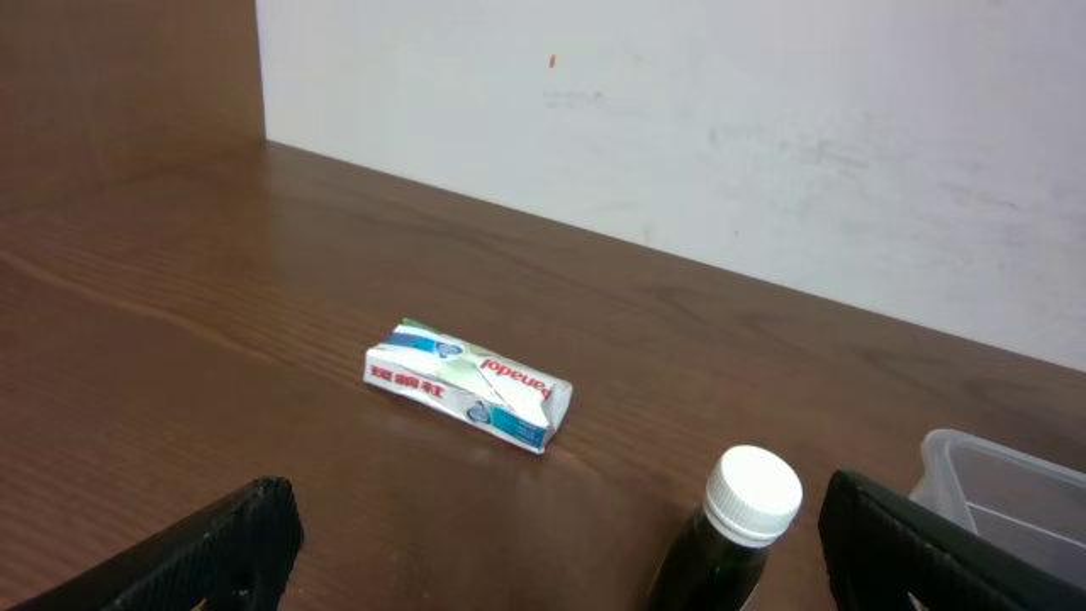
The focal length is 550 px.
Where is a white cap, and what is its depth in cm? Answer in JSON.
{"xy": [733, 535], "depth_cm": 18.4}
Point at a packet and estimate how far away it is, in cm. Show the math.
Position in the image: (469, 384)
Edge pixels: (373, 346), (563, 422)
Size in pixels = √((563 − 373)² + (422 − 346)²) = 205 px
True size ≈ 12.5 cm
Depth = focal length × true size / size in pixels = 550 × 12.5 / 205 = 33.5 cm
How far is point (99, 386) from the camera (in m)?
0.316
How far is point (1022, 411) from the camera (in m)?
0.465
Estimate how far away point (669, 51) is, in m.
0.513
